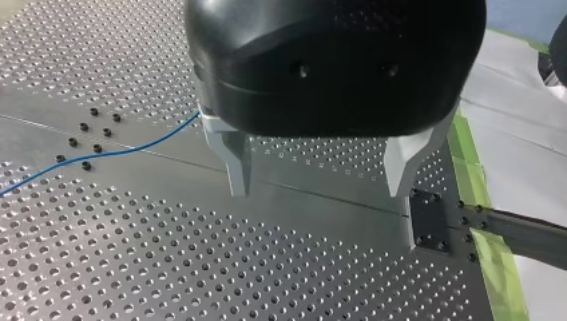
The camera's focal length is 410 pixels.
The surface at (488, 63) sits 93.2 centimetres from the camera.
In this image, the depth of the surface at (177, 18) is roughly 74.1 centimetres.
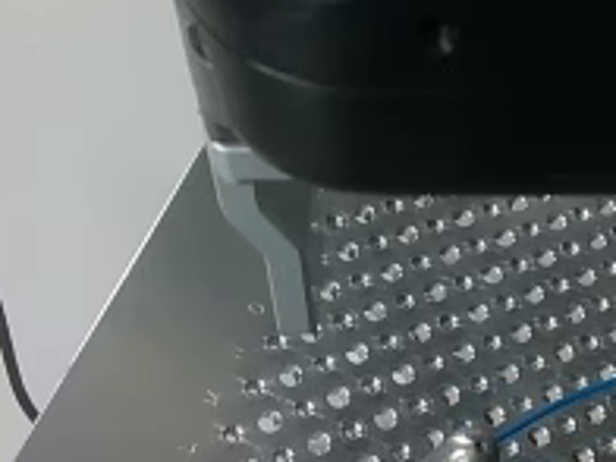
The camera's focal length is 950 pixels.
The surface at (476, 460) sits 19.5 centimetres from the camera.
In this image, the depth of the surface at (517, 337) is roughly 39.2 centimetres.
